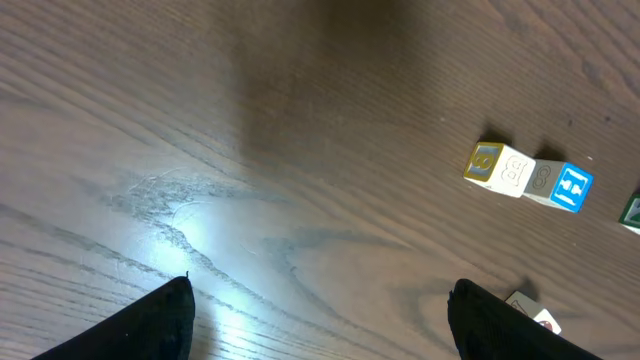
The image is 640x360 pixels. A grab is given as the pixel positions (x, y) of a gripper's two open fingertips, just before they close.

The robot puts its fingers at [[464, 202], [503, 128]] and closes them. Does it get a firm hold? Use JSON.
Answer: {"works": true}

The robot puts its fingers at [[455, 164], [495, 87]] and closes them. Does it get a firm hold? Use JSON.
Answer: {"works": false, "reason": "slips"}

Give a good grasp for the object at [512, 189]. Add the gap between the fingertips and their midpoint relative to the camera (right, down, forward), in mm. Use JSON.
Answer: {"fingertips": [[471, 210], [509, 127]], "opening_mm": 69, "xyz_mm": [128, -9, 246]}

